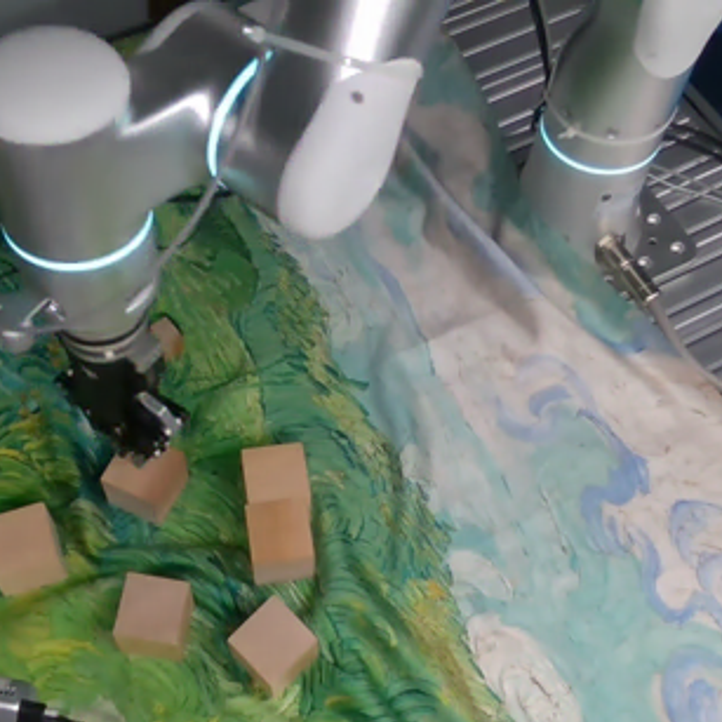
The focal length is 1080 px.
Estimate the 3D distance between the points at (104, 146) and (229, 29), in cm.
11.8
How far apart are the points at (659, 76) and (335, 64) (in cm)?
46.1
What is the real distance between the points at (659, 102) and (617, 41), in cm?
8.8
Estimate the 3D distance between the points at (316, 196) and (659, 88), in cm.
48.3
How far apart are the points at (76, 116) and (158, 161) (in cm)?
7.6
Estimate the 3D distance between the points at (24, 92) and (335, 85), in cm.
17.7
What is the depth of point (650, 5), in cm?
88.7
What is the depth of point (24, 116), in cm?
60.5
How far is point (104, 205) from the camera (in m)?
0.679
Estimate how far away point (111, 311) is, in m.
0.762
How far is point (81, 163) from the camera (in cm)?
64.3
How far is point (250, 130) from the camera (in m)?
0.662
